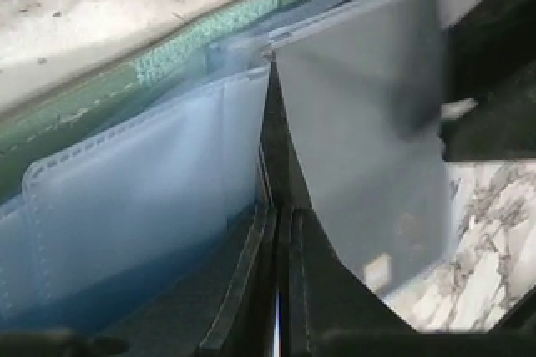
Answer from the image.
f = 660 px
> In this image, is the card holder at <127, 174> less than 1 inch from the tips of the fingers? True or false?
False.
